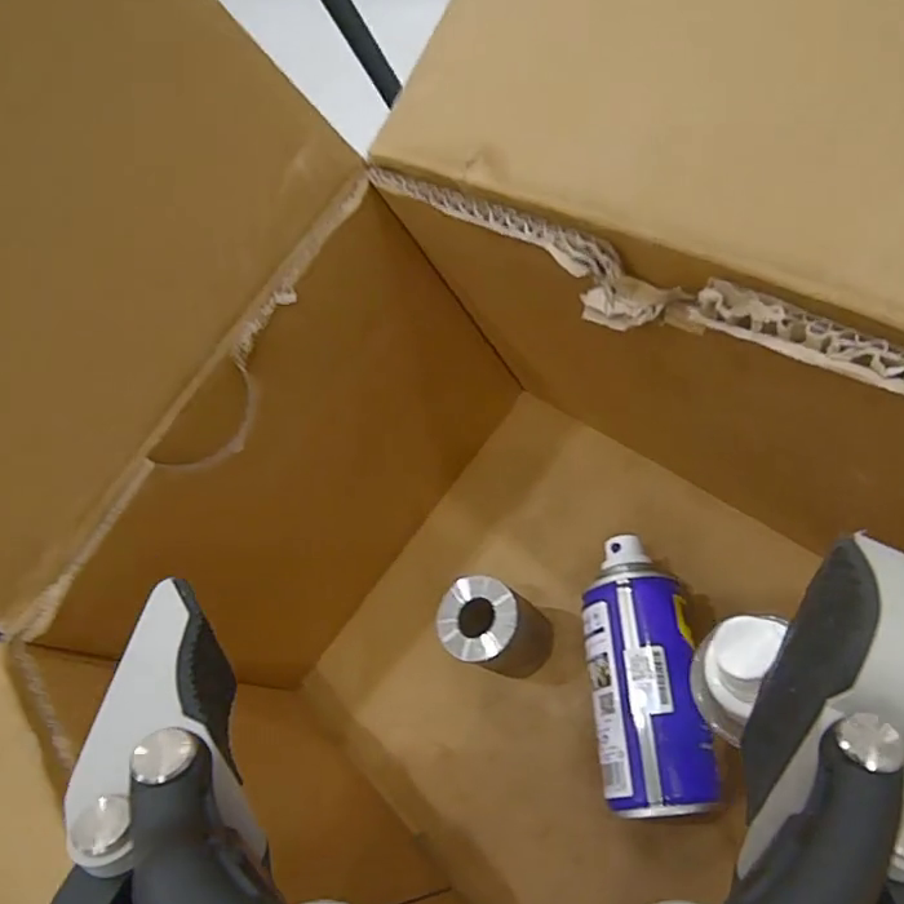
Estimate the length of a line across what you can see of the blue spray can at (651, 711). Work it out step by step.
Real span ≈ 10.9 cm
Endpoints: (630, 535), (665, 818)
Apparent span = sqrt((665 - 630)^2 + (818 - 535)^2) = 285 px
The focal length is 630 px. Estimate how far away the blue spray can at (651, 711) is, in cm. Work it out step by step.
Depth = focal length * real span / apparent span = 630 * 10.9 / 285 = 24.1 cm
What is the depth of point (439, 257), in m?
0.267
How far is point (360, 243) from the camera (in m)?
0.253
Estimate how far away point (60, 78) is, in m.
0.177
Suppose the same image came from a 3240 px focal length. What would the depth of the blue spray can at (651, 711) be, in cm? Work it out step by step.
Depth = focal length * real span / apparent span = 3240 * 10.9 / 285 = 123.9 cm
